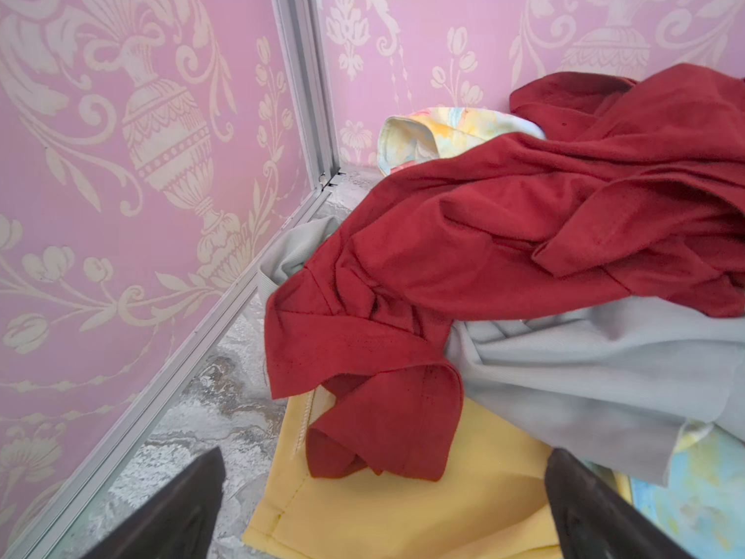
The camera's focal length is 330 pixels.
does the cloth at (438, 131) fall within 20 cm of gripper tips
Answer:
no
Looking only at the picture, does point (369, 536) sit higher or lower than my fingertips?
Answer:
lower
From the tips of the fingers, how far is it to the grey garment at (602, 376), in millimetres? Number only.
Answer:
153
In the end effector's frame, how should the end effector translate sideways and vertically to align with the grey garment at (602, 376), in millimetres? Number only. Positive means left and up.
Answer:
[-124, -42]
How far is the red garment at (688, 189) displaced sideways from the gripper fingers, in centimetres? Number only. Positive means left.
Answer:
-15.9
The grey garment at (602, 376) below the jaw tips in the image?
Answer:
no
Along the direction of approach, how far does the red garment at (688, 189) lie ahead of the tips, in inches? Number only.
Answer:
4.3
